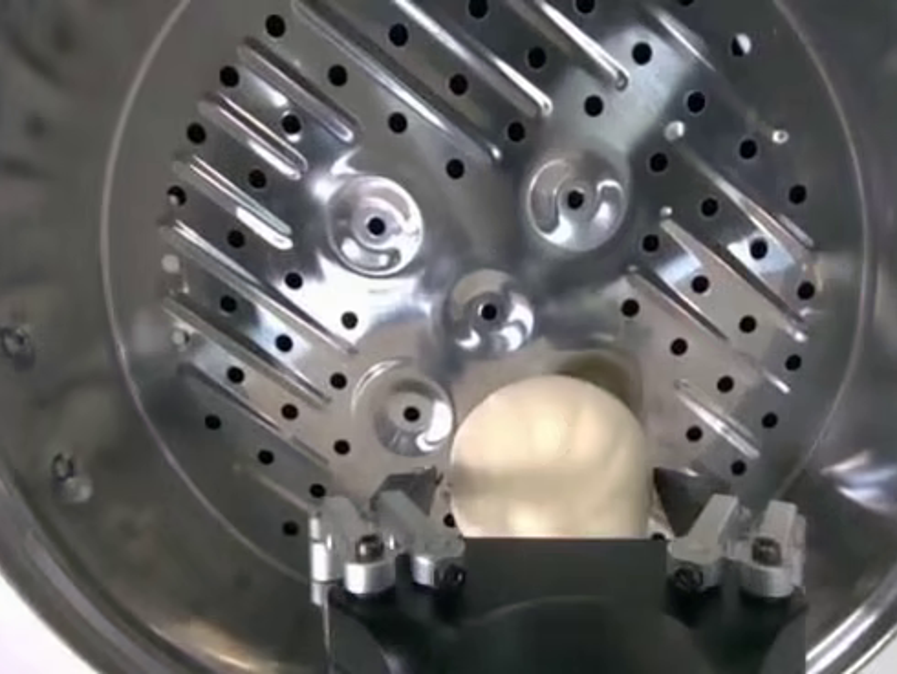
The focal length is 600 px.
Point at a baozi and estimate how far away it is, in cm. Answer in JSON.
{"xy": [550, 458], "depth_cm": 23.5}
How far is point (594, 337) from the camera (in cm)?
22.9
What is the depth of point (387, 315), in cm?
22.7
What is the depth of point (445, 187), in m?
0.215
